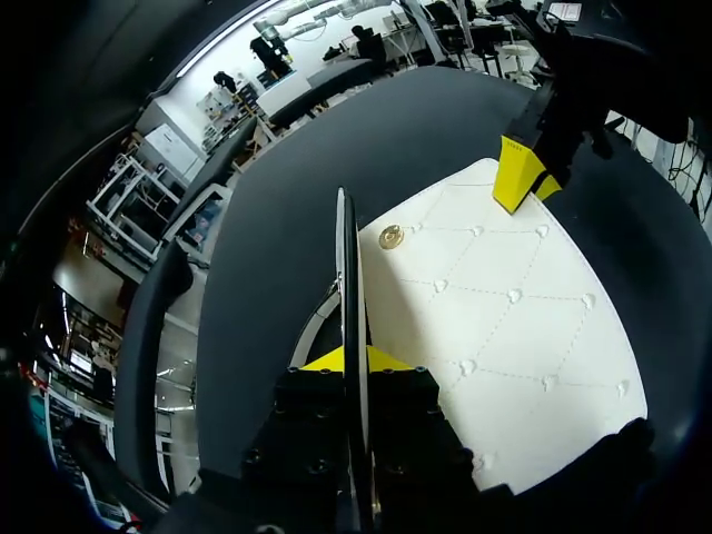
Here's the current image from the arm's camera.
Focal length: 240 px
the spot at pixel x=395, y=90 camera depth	0.46 m
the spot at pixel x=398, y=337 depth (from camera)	0.12 m
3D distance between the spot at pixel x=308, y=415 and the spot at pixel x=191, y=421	2.17 m
